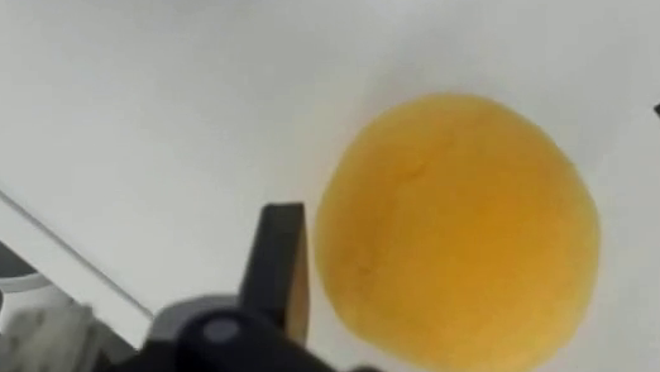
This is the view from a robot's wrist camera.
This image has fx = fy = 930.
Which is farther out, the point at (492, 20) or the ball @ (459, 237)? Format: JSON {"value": "point at (492, 20)"}
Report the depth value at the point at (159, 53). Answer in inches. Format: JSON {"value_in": 9.3}
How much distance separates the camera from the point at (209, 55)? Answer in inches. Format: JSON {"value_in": 9.4}
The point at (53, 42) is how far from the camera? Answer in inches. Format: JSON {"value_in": 9.2}
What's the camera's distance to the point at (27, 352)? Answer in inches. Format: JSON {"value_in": 4.3}
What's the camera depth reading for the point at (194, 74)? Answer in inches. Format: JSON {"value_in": 9.4}
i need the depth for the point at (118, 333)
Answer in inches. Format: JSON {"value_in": 9.8}
